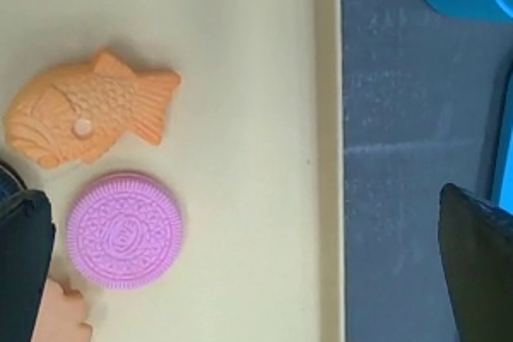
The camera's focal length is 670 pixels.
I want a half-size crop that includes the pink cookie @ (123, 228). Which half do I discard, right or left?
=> right
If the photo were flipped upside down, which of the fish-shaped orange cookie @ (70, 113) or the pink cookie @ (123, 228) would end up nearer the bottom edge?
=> the fish-shaped orange cookie
